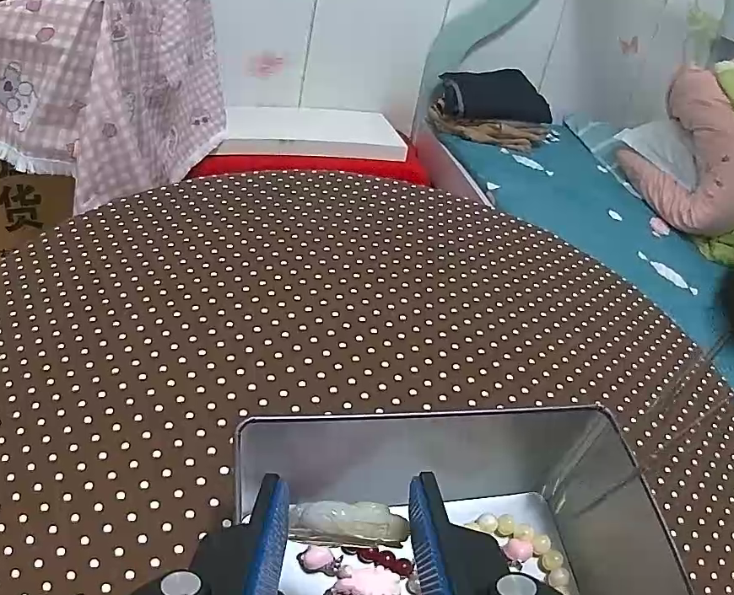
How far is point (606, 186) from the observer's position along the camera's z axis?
4.714 feet

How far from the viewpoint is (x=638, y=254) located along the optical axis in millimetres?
1132

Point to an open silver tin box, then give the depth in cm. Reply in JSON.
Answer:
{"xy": [612, 517], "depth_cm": 17.7}

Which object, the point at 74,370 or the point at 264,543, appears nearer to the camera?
the point at 264,543

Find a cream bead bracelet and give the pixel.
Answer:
(528, 543)

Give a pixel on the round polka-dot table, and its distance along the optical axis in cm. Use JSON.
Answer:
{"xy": [180, 342], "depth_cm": 27.9}

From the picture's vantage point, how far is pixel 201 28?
120.9cm

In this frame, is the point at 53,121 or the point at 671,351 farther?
the point at 53,121

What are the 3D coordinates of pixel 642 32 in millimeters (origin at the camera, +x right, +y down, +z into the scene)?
(1020, -1021, 1570)

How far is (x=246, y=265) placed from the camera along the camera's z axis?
345mm

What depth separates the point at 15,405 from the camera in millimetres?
222

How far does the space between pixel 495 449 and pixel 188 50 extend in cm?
124.8

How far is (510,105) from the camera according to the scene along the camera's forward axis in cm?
145.7

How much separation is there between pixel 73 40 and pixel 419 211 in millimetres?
665

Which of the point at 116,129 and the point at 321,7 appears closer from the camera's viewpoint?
the point at 116,129

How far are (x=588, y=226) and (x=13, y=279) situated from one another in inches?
46.73

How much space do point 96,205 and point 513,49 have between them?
1.413m

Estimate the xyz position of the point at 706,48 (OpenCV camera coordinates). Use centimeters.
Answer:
(136.8, -105.8, 161.2)

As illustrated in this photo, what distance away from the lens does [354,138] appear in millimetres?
1460

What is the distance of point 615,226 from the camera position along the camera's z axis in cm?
122.7
